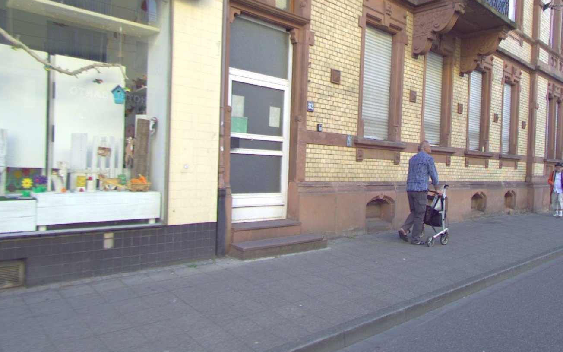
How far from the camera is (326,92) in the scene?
284 inches

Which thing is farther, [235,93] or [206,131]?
[235,93]

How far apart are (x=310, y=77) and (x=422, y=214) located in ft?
9.83

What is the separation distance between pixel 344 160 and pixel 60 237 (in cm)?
473

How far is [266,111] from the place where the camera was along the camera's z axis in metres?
6.80

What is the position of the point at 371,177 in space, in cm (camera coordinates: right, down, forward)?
(173, 3, 816)

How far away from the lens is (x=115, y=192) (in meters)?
4.86

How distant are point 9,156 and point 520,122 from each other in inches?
531

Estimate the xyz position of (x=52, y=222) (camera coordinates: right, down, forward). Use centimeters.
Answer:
(-232, 45, 442)

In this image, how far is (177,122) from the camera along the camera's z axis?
524 cm

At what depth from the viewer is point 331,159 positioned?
24.2 feet

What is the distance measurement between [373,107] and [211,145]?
4062 millimetres

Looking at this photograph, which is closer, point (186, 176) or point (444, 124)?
point (186, 176)

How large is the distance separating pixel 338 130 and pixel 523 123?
8.91 m

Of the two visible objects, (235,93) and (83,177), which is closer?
(83,177)

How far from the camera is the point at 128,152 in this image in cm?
525

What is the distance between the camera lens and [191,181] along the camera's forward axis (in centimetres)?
541

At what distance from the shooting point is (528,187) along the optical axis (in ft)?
44.4

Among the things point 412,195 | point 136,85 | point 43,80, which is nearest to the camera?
point 43,80

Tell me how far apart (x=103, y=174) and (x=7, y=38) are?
1611 mm

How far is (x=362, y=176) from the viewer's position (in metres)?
8.01

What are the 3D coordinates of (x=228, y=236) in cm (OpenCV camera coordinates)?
(-73, 79, 589)

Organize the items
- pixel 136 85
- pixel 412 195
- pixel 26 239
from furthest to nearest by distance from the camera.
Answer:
pixel 412 195 → pixel 136 85 → pixel 26 239
